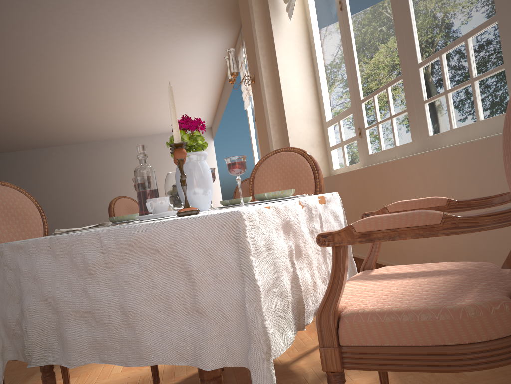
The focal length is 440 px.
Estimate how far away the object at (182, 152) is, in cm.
112.8
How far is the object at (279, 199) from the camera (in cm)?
124.6
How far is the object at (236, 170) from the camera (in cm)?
121.4
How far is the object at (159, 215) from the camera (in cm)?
123.1
